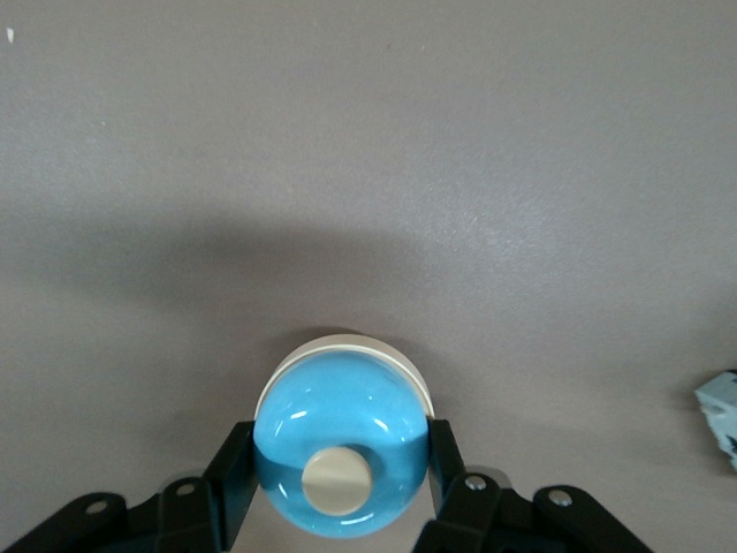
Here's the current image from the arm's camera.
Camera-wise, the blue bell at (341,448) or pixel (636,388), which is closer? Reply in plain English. The blue bell at (341,448) is closest.
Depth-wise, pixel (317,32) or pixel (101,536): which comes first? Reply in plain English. Pixel (101,536) is nearer the lens.
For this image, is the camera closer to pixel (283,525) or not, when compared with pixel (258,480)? no
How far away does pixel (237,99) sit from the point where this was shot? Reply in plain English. Roughly 168mm from the viewpoint.
